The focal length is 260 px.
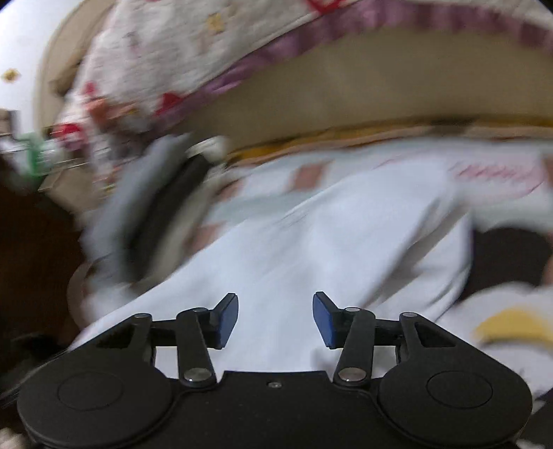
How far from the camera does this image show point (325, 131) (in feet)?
1.709

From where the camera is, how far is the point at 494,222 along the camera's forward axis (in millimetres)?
219

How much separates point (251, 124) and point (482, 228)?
20.73 inches

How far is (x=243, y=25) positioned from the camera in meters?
0.346

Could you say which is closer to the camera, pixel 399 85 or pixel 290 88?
pixel 399 85

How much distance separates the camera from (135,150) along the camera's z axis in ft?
2.472

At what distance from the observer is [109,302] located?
24.58 inches

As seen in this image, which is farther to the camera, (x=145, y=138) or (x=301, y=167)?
(x=145, y=138)

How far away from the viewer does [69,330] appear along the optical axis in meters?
0.607

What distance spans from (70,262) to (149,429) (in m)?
0.866

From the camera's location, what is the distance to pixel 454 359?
2.07 inches

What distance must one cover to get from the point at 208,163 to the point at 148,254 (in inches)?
9.68

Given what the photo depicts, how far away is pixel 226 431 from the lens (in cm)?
3.8

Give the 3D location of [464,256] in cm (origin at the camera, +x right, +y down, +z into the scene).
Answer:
(20.0, 3.1, 22.2)

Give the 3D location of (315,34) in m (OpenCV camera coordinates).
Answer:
(0.062, -0.303, 0.329)

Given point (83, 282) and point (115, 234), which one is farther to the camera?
point (83, 282)

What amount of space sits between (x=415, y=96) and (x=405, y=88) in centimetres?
2.2

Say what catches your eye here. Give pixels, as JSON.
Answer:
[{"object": "white garment", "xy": [330, 249]}]
